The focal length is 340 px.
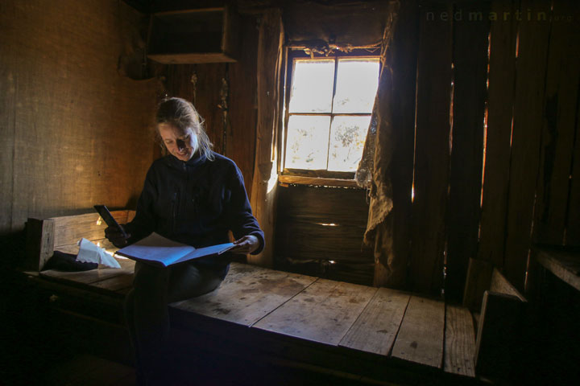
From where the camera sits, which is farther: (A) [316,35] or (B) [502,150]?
(A) [316,35]

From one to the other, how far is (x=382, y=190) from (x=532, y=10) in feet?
4.79

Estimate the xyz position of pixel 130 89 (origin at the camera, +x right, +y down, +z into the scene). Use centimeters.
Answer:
(-154, -100, 327)

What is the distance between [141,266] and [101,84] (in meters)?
1.97

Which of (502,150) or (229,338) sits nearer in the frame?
(229,338)

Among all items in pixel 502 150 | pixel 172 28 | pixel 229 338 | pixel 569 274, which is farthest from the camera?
pixel 172 28

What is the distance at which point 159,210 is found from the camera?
2.30 m

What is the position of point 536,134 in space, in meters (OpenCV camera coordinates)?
(1.56, -0.37, 2.13)

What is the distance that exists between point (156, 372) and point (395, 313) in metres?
1.37

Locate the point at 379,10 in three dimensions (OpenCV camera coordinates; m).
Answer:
(0.67, -1.37, 2.52)

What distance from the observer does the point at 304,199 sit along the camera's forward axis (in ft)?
9.36

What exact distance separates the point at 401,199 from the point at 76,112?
2.71 metres

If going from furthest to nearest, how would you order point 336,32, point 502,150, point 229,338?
point 336,32, point 502,150, point 229,338

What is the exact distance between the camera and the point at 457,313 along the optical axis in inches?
81.7

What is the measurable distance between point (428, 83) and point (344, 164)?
2.79ft

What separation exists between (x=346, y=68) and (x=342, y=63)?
0.06 metres

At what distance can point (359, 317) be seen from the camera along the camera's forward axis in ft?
6.35

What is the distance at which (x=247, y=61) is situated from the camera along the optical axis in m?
2.94

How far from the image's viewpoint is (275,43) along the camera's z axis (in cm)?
271

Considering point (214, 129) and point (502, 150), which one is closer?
point (502, 150)

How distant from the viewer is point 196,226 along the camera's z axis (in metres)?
2.21

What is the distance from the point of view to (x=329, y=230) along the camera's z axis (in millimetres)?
2785

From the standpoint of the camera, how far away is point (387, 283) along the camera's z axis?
7.99 feet
